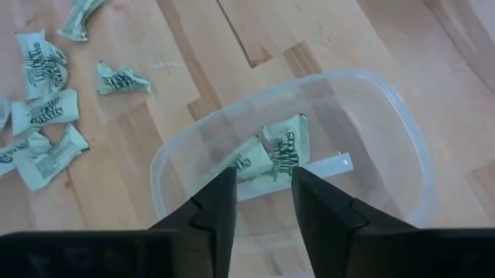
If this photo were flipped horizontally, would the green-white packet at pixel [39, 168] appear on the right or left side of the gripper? Right
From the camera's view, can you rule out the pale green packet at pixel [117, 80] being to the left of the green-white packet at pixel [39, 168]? Yes
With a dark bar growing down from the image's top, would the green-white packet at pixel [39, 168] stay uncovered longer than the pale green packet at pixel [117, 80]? Yes
